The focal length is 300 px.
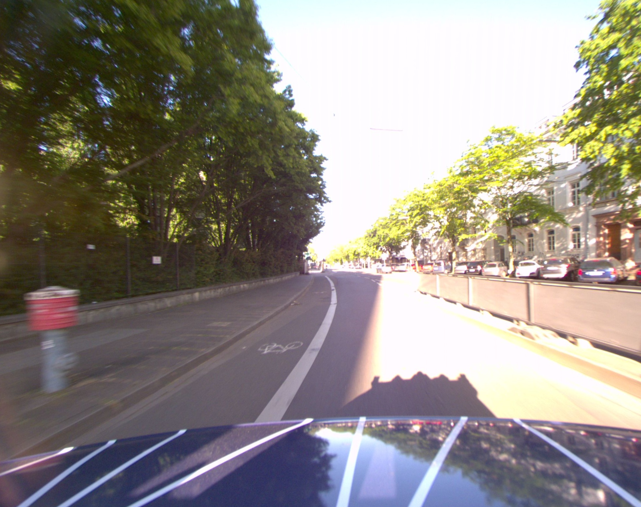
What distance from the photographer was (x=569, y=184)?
2294 cm

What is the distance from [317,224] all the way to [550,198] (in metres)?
24.1

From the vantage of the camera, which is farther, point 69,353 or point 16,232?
point 16,232

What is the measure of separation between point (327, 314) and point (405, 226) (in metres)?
37.1

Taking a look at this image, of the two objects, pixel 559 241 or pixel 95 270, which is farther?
pixel 559 241

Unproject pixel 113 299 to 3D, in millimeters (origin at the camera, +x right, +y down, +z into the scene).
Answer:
(-6026, 1400, 9879)

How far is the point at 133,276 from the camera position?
35.7 ft

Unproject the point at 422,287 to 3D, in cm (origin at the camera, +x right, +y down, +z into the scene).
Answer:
(432, 143, 1197)

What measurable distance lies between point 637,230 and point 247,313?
83.2 ft

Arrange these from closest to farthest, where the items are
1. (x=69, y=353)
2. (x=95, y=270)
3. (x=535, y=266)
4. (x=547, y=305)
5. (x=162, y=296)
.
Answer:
1. (x=547, y=305)
2. (x=69, y=353)
3. (x=95, y=270)
4. (x=162, y=296)
5. (x=535, y=266)

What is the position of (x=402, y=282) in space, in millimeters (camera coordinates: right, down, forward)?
(6182, 2166, 21451)

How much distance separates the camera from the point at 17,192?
23.7ft

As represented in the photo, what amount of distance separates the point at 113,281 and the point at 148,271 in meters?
2.55

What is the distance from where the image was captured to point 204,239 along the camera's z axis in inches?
640

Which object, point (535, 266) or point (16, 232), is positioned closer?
point (16, 232)

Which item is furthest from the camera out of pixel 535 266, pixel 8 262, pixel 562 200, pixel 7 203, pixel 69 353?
pixel 562 200

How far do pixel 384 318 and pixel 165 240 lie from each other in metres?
9.81

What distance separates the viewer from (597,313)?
12.0ft

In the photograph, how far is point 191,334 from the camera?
7767 mm

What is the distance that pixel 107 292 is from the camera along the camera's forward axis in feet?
32.7

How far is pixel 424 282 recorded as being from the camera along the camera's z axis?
1179 cm

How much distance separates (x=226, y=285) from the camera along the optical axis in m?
16.8

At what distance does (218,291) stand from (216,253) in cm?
447
